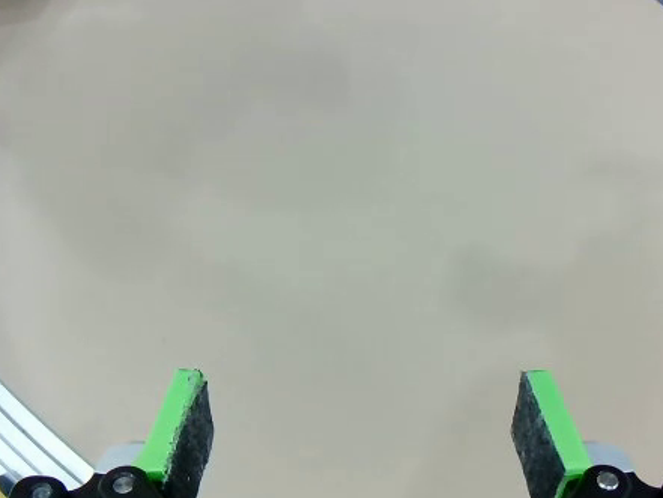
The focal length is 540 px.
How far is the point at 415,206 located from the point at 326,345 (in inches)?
4.66

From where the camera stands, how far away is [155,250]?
0.40 metres

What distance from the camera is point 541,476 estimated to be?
0.11 m

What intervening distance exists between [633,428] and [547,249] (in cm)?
16.2

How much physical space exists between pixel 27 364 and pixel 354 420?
0.887 ft

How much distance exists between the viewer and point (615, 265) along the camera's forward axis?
14.88 inches

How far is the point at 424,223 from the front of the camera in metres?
0.39

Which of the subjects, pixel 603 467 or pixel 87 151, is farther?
pixel 87 151

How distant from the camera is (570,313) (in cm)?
37.7

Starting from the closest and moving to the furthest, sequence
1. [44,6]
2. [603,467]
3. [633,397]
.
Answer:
[603,467] → [633,397] → [44,6]

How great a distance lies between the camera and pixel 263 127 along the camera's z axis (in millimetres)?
400

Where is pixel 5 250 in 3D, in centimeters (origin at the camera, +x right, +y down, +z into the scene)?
(-27.8, 0.1, 40.5)

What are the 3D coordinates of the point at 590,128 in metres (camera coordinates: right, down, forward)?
(0.203, -0.096, 0.387)

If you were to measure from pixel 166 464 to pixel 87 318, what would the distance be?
13.25 inches

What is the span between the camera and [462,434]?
37.4 centimetres

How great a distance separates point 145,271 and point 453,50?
29.2cm

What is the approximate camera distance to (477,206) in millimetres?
387

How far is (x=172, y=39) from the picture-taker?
410 millimetres

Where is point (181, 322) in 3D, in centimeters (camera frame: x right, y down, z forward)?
(-11.2, 5.4, 39.2)

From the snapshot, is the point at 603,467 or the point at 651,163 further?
the point at 651,163

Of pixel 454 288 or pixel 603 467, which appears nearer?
pixel 603 467

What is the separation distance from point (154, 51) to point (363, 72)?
172 millimetres

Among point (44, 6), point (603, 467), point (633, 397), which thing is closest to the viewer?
point (603, 467)
